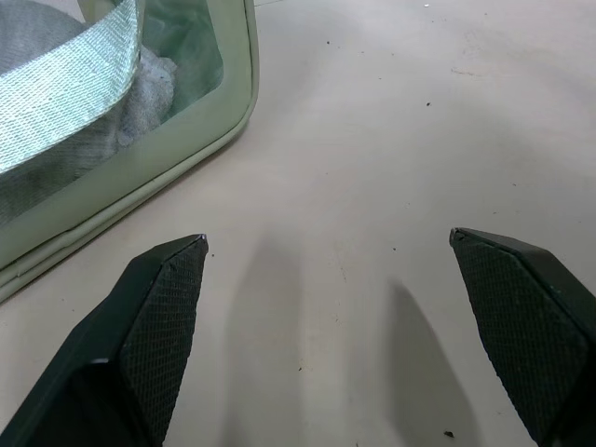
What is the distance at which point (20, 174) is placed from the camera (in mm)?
117

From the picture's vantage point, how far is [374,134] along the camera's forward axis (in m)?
0.178

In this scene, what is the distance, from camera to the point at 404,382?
10.4 centimetres

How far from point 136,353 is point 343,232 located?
3.62 inches

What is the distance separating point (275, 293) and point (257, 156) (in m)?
0.072

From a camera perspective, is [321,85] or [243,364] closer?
[243,364]

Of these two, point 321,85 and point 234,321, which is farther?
point 321,85

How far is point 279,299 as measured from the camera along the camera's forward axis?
12.1 cm

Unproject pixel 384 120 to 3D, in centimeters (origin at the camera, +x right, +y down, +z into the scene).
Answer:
(4.3, -5.2, 18.6)

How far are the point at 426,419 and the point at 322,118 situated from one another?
5.55 inches

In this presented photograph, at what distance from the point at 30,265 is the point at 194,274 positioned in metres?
0.078

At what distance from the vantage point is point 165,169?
0.159m

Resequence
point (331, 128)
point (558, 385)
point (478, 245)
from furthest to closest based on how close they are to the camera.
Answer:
point (331, 128), point (478, 245), point (558, 385)

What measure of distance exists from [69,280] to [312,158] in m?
0.107

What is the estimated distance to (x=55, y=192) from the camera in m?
0.128

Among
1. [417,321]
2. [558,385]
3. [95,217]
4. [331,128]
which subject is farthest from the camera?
[331,128]

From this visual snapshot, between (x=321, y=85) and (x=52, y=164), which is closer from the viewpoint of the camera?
(x=52, y=164)

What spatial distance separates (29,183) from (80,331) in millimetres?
86

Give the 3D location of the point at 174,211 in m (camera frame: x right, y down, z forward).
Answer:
(-0.049, -0.005, 0.147)

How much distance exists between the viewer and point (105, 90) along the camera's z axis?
120 millimetres

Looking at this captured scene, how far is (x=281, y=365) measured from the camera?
0.107 meters

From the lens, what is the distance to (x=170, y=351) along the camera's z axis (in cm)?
7.3

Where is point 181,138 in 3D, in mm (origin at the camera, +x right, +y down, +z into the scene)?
(-50, -36, 158)
